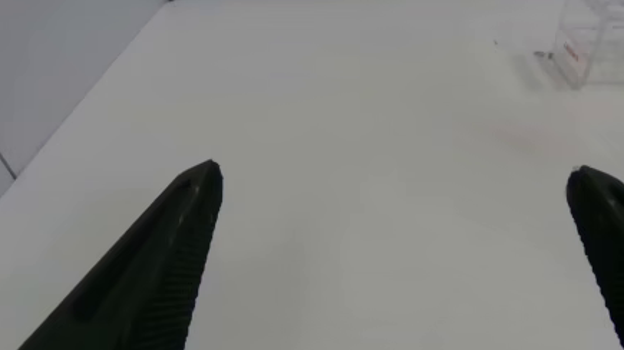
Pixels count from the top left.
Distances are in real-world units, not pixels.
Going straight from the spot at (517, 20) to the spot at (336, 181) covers 34.7 cm.
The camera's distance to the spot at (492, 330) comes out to 23.7 cm.
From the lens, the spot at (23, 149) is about 37.1 cm away.
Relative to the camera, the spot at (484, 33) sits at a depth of 51.0 cm.
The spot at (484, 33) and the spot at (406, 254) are 33.7 cm apart.
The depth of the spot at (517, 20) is 52.8 cm.
